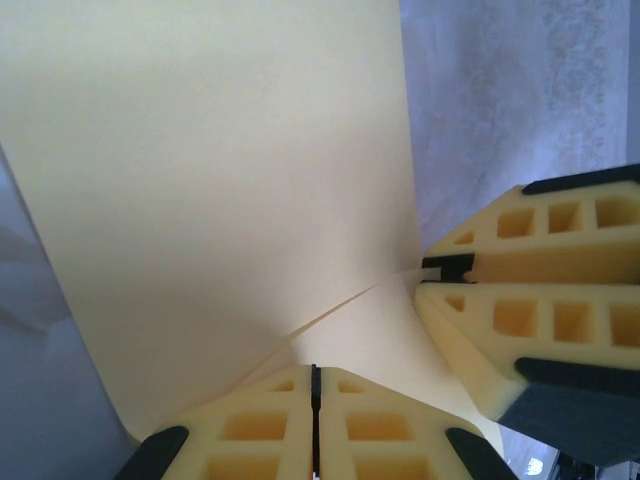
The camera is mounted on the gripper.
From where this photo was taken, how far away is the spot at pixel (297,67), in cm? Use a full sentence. The spot at pixel (297,67) is at a depth of 9.2cm.
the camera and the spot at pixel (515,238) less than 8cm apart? Nope.
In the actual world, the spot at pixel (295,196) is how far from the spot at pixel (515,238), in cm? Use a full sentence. The segment joining the spot at pixel (295,196) and the spot at pixel (515,238) has a length of 6.3cm.
